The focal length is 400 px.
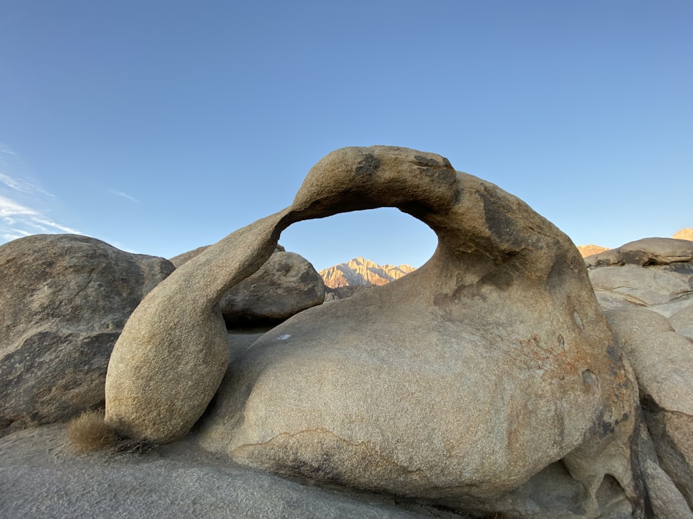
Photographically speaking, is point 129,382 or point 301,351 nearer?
point 129,382

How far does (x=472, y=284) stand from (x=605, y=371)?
1340mm

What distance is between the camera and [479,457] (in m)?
2.90

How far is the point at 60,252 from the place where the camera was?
3.64 m

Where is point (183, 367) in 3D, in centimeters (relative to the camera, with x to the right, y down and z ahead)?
(-122, 81, 303)

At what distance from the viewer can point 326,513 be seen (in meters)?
2.45

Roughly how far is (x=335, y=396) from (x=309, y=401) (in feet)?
0.66

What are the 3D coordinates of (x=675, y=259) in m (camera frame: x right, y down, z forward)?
(7.18, 0.01, 8.81)

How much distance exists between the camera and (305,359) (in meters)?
3.34

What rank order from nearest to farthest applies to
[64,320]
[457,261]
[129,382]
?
[129,382] → [64,320] → [457,261]

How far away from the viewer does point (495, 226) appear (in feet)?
11.5

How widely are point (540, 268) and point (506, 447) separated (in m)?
1.61

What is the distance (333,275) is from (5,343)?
1563 inches

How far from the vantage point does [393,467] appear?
112 inches

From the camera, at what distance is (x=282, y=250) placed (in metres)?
6.78

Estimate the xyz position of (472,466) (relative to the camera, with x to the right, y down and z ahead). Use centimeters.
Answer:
(91, 148, 289)

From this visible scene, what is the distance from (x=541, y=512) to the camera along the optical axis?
327 cm

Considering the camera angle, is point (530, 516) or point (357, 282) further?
point (357, 282)

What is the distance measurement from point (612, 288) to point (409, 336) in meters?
8.07

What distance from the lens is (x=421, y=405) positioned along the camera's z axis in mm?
2965

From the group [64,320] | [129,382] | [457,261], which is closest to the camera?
[129,382]

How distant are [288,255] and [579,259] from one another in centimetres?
384
